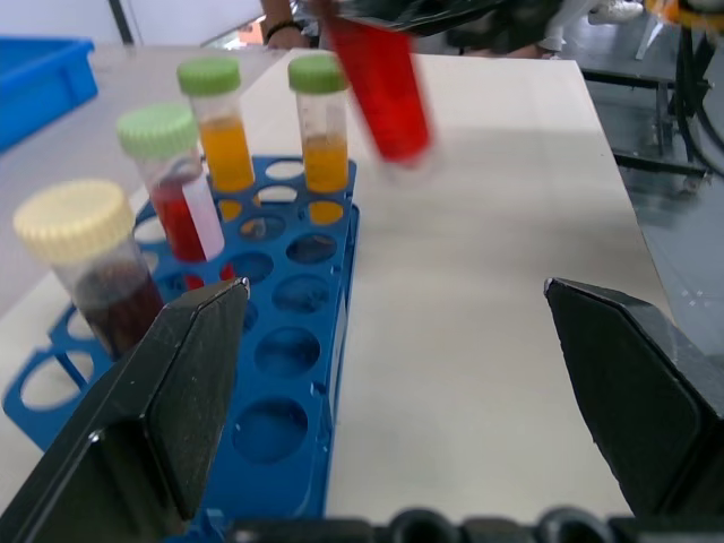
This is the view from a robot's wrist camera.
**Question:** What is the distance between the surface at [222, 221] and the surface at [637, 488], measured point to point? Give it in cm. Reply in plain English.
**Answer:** As the crow flies, the surface at [222, 221] to the surface at [637, 488] is 24.7 cm.

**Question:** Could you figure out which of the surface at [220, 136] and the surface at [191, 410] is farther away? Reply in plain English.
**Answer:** As for the surface at [220, 136] and the surface at [191, 410], the farther away is the surface at [220, 136].

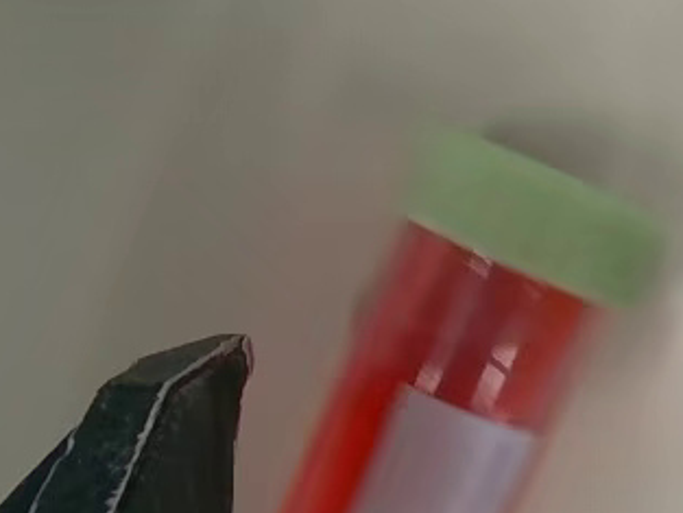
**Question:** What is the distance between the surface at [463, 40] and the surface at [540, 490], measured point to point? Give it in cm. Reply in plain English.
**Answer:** As the crow flies, the surface at [463, 40] to the surface at [540, 490] is 6.8 cm.

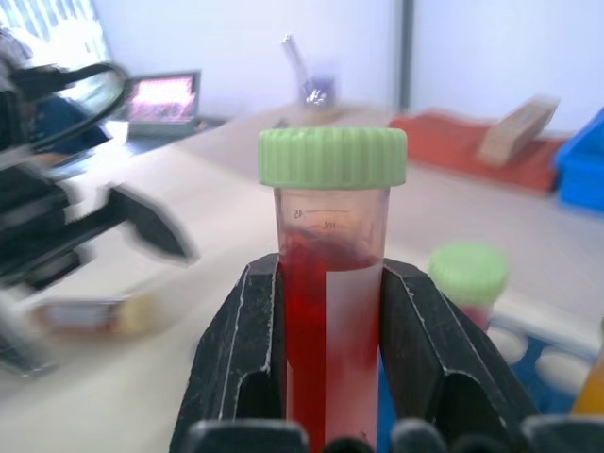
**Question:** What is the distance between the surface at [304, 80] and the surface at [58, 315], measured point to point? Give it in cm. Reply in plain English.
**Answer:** As the crow flies, the surface at [304, 80] to the surface at [58, 315] is 59.0 cm.

